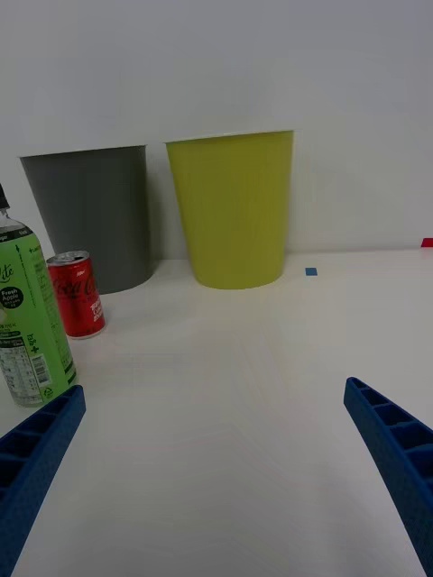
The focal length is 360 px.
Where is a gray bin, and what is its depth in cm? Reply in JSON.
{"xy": [93, 216], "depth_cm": 53.8}
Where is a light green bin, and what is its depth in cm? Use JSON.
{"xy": [236, 209], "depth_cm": 50.7}
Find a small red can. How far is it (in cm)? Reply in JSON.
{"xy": [76, 296], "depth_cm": 43.2}
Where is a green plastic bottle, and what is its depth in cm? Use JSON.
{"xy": [24, 326], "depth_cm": 30.8}
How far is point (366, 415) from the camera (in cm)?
12.9
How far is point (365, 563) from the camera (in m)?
0.196
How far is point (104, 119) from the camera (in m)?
0.635
